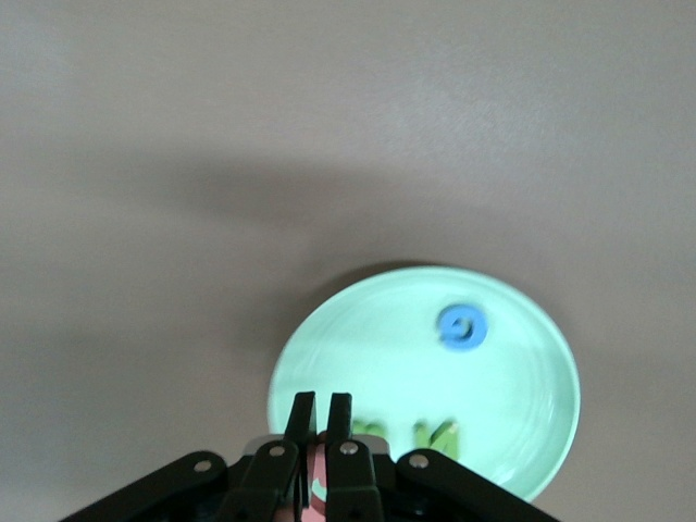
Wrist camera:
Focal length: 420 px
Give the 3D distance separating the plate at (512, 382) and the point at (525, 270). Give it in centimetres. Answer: Roughly 7.8 cm.
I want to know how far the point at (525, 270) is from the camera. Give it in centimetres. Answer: About 27.0 cm from the camera.
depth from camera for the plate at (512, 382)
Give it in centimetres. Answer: I'd estimate 28.4 cm.
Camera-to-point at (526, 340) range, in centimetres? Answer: 27.4 cm from the camera.
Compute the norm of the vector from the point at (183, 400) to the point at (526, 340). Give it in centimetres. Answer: Around 24.4 cm, point to point.
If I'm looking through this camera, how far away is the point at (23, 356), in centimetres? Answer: Roughly 30.1 cm from the viewpoint.
